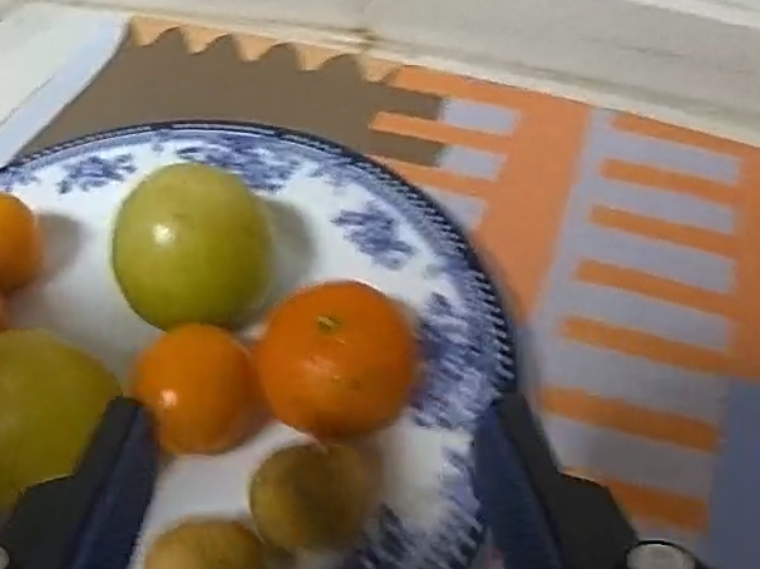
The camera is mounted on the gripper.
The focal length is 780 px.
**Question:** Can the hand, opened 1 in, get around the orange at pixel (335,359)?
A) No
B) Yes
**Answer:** A)

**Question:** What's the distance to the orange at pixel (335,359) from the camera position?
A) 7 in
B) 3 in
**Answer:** A)

